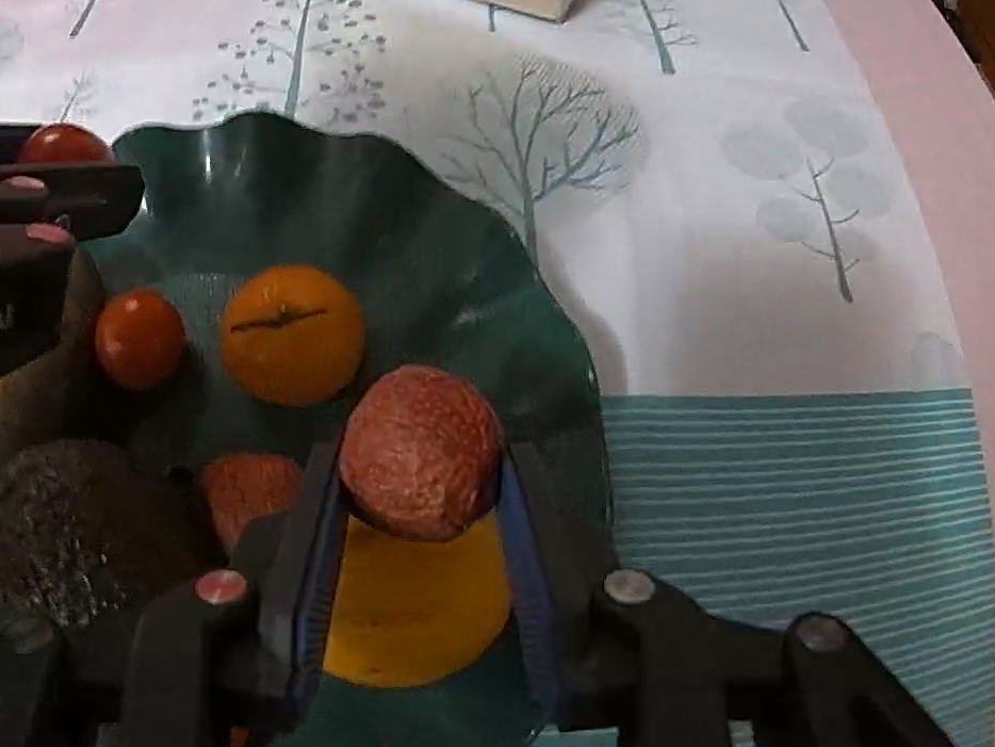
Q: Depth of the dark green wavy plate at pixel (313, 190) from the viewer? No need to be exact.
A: 21 centimeters
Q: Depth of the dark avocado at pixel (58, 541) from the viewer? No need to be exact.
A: 11 centimeters
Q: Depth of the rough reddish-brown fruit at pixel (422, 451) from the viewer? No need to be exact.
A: 10 centimeters
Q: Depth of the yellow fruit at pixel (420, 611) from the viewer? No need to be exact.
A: 12 centimeters
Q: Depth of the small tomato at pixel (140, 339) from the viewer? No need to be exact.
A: 17 centimeters
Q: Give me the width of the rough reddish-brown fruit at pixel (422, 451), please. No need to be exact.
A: 3 centimeters
